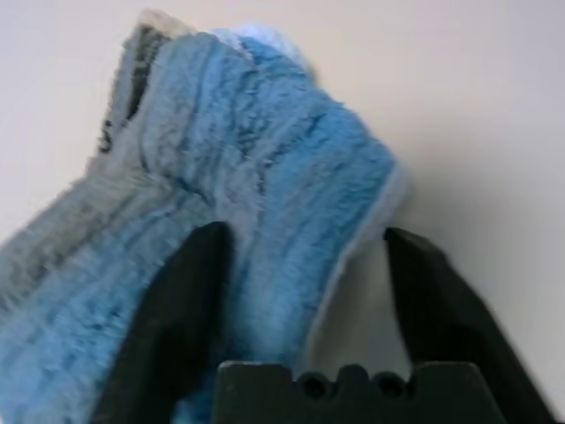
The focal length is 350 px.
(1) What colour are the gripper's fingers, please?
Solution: They are black.
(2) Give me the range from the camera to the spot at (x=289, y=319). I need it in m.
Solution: 0.099
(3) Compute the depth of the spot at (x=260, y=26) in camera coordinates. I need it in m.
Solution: 0.163
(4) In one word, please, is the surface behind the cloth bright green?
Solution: No, whitish
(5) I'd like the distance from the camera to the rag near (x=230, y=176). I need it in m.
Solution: 0.121
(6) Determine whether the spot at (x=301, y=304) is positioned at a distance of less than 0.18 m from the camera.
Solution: Yes
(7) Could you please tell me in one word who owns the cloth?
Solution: Unknown
